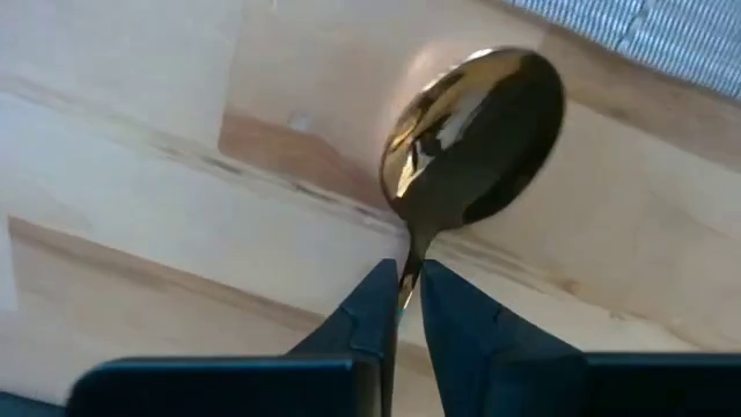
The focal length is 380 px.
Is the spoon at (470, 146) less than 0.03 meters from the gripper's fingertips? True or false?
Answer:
false
